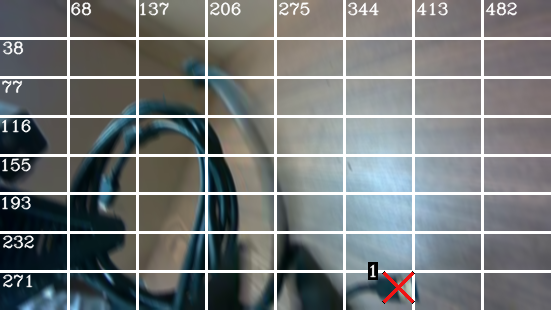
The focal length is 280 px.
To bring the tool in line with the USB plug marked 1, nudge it right.
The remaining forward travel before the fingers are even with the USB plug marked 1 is 9.9 cm.
